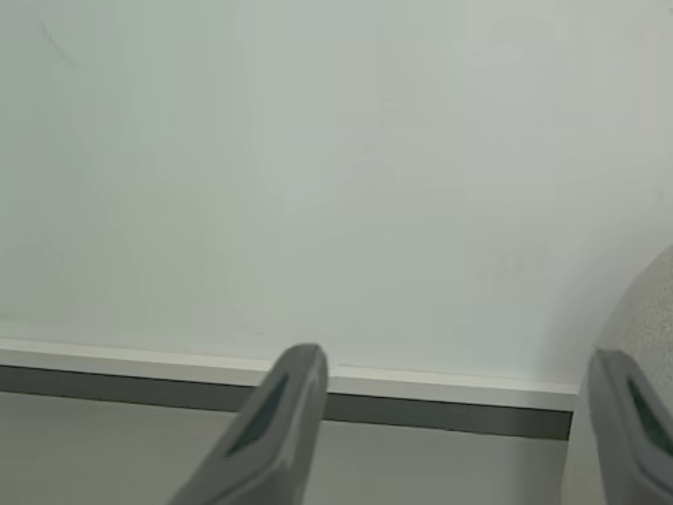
The spot at (7,158) is how far from the camera?
(a) 1023mm
(b) 612mm
(b)
Need depth of the spot at (494,11) from the camera.
(a) 459mm
(b) 213mm
(c) 2145mm
(d) 993mm
(a)
What is the distance between the camera and the spot at (116,311)?
(a) 371mm
(b) 203mm
(c) 1245mm
(d) 680mm
(d)
If I'm looking through this camera, how far away is the spot at (152,185)?
(a) 371mm
(b) 594mm
(b)
How far is the spot at (127,74) from me, looking through this camera?
(a) 368mm
(b) 548mm
(b)
In the actual world, the spot at (7,158) is how far from the spot at (494,11)?
(a) 411mm
(b) 833mm
(a)
Which sits further from the lens, the spot at (248,311) or the spot at (238,86)?
(a) the spot at (248,311)
(b) the spot at (238,86)
(a)
